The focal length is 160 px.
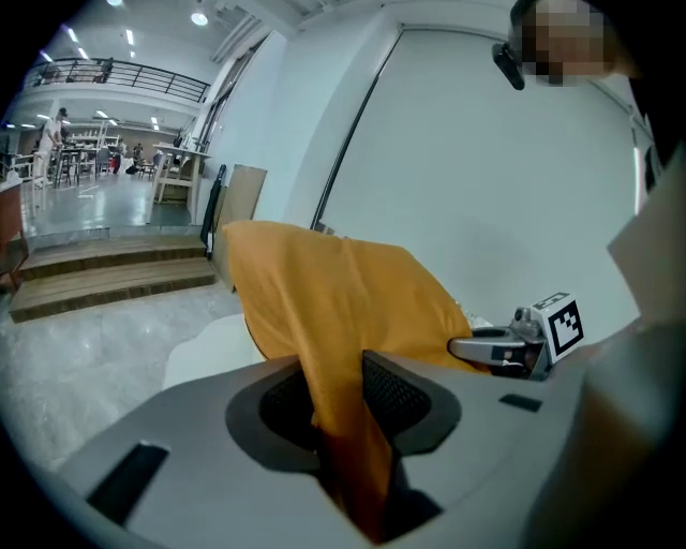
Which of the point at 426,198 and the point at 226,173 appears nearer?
the point at 426,198

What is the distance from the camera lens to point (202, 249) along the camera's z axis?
4.091 ft

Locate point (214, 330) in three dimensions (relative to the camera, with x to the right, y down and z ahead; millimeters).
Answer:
(-533, 238, 553)

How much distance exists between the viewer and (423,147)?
64.0cm

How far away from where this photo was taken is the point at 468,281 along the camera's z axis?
623 mm

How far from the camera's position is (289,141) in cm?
78.7

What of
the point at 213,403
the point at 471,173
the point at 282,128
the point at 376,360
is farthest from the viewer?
the point at 282,128

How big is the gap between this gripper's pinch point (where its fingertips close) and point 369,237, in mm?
822

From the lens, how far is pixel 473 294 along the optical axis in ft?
2.018

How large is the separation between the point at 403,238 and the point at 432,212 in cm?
18.7

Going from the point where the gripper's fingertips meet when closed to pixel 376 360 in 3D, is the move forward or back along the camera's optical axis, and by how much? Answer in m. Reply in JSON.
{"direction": "back", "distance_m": 0.024}

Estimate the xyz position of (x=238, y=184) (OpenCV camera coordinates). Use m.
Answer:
(-0.870, -0.744, 1.118)

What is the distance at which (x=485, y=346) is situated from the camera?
0.492 feet

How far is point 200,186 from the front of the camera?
1.211 meters

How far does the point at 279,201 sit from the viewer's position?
86.9 centimetres

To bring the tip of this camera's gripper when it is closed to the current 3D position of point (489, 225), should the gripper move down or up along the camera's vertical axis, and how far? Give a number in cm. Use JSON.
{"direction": "up", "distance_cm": 26.3}

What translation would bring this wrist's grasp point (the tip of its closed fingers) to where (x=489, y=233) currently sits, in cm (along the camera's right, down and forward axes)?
(62.8, -23.1, 44.2)

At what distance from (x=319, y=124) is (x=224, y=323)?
1.084m

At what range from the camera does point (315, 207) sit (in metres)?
1.017

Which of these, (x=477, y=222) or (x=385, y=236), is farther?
(x=385, y=236)

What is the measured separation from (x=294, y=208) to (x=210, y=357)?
84.3 centimetres

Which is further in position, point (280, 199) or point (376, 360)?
point (280, 199)

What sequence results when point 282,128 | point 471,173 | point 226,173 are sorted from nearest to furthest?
point 471,173 → point 282,128 → point 226,173

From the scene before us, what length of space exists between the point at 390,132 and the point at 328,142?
1.176ft

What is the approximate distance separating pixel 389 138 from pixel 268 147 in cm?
80.6

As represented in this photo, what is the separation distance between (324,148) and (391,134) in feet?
1.278

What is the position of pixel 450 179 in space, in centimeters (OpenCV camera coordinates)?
(49.9, -43.7, 60.6)
